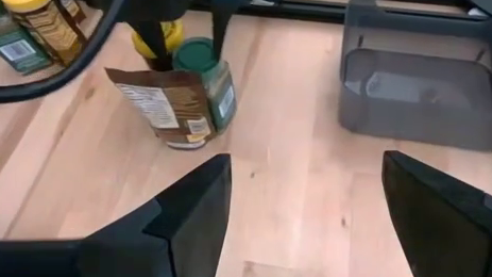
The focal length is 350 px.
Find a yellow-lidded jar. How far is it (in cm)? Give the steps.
Location: (39, 12)
Edge pixels: (29, 31), (60, 1)
Apparent span = sqrt((60 - 29)^2 + (31 - 1)^2) = 43 px
True span ≈ 4.8 cm
Distance = focal length * true span / apparent span = 350 * 4.8 / 43 = 39.1 cm
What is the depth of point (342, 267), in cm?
31.0
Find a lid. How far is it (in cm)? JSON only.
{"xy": [20, 1], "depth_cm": 35.1}
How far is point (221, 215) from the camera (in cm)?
9.2
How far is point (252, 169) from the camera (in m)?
0.36
